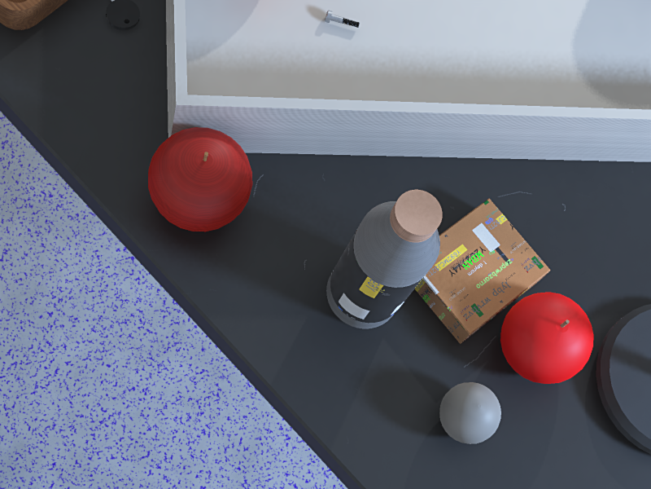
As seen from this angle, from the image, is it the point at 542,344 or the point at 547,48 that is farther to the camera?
the point at 547,48

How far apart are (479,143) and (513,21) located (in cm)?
13.4

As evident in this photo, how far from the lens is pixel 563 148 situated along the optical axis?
37.08 inches

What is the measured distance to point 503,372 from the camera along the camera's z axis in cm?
89.0

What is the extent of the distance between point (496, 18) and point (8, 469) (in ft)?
3.405

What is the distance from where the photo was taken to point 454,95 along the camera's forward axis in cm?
96.1

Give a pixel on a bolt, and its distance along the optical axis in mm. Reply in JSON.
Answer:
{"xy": [340, 19], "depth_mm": 957}

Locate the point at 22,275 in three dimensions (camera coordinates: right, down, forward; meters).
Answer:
(-0.447, 0.046, 1.795)

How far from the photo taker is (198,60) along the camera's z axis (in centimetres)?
92.9

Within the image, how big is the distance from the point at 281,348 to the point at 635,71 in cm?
38.4

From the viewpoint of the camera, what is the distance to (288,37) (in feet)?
3.120

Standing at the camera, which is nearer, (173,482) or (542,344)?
(542,344)

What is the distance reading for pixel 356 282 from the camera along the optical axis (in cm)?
81.3

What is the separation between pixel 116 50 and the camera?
92.2 cm

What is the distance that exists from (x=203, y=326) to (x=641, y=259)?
0.344 meters

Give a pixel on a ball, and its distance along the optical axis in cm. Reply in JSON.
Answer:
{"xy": [470, 412], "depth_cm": 83.0}

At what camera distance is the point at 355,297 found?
2.733 feet

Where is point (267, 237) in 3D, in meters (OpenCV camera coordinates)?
(-0.043, -0.005, 0.892)
